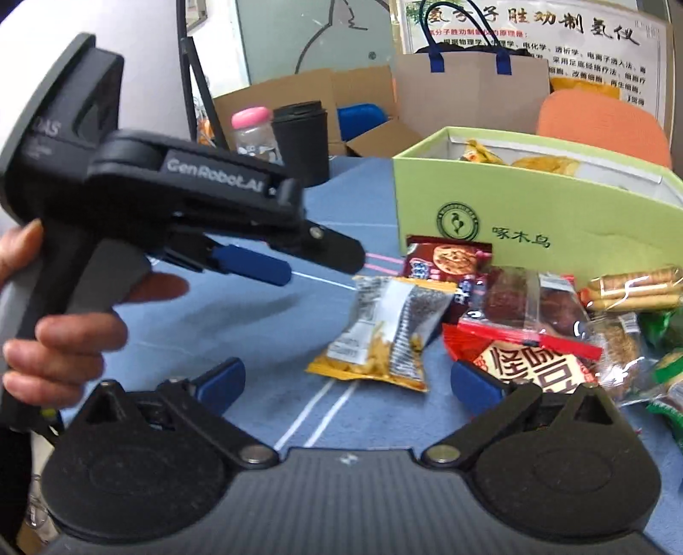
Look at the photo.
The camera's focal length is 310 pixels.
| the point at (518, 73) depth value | 23 inches. |
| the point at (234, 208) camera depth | 4 inches. |
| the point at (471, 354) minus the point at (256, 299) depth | -4 inches. |
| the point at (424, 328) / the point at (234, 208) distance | 5 inches. |
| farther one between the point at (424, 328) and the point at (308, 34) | The point at (308, 34). |
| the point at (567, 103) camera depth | 20 inches. |
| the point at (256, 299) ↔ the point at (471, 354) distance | 7 inches. |
